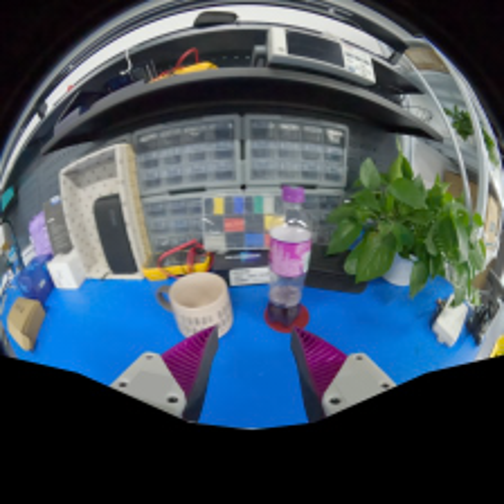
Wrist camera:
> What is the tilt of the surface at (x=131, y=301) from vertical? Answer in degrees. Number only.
90
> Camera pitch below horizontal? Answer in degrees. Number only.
30
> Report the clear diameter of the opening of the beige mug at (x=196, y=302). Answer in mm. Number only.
87
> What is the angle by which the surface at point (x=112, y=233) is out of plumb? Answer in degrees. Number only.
1
